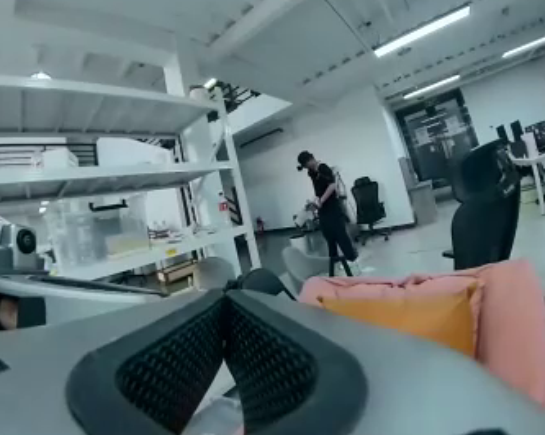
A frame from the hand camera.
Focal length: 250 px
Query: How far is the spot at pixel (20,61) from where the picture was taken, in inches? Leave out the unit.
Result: 50.1
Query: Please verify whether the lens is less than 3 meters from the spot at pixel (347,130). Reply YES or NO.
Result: NO
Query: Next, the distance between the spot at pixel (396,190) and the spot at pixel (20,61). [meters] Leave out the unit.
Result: 5.666
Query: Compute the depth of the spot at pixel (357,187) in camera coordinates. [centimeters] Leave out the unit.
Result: 449.7
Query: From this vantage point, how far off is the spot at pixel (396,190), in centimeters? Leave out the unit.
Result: 438.7
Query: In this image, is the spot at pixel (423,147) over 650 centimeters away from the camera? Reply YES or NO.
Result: NO
